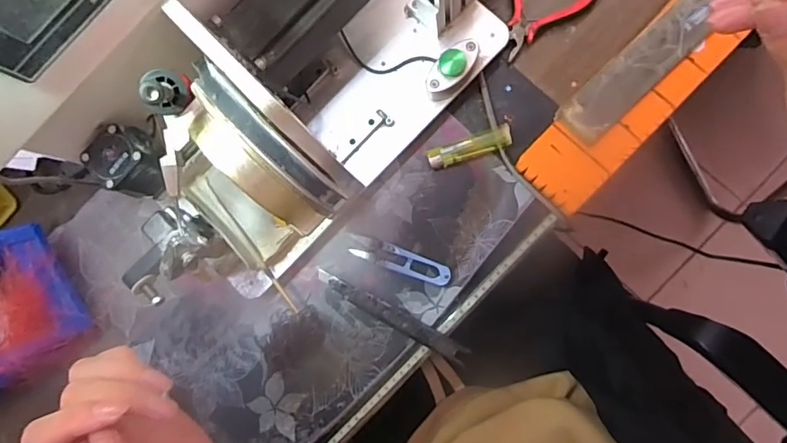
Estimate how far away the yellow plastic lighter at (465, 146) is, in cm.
46.9
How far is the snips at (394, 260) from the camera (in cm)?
47.2
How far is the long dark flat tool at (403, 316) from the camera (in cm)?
46.0
